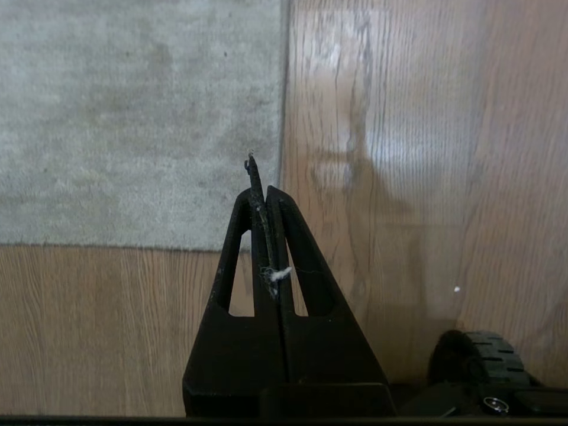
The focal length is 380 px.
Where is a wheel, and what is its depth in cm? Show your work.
Position in the image: (474, 358)
Edge pixels: (431, 357), (519, 357)
Apparent size = 519 - 431 = 88 px
True size: about 11.8 cm
Depth = focal length * true size / apparent size = 380 * 11.8 / 88 = 51.0 cm
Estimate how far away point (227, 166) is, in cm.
54.3
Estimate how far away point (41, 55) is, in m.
0.532
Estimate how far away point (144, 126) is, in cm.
54.3
